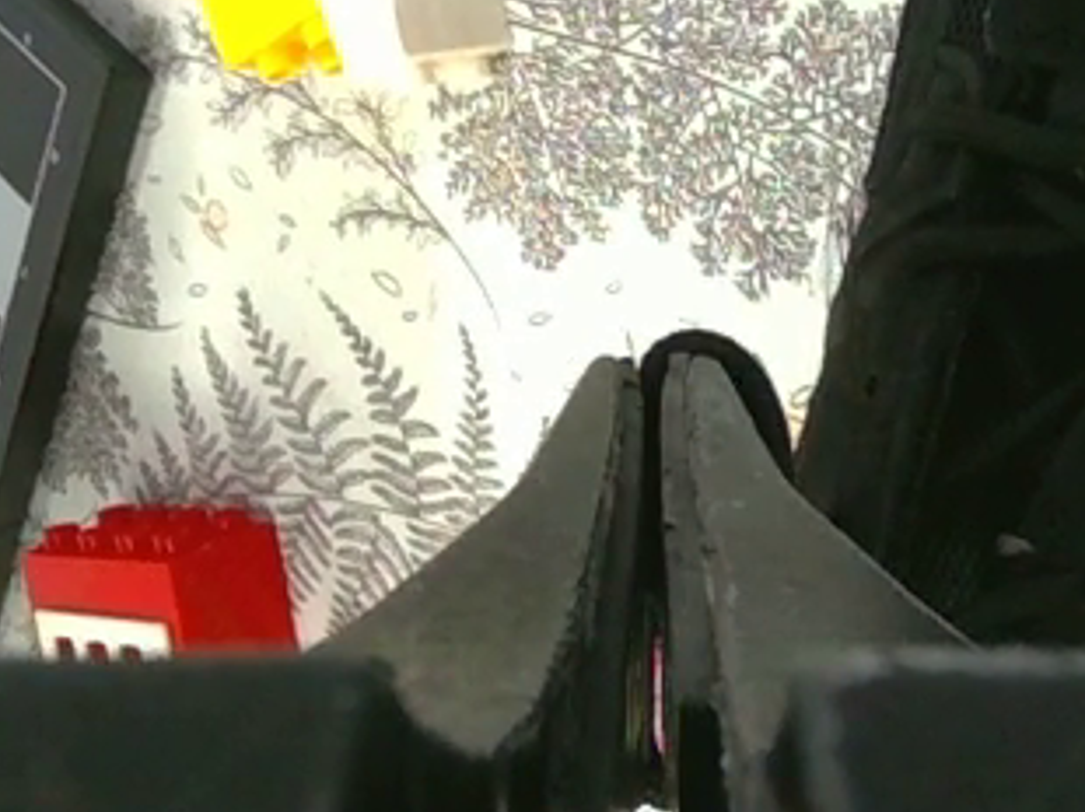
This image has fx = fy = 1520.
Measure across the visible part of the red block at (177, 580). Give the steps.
Real span ~ 6.6 cm
Edges: (29, 589), (285, 574)
Span in the image = sqrt((285 - 29)**2 + (589 - 574)**2) = 256 px
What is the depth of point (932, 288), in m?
0.170
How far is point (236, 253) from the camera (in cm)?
36.6
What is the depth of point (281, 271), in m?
0.356
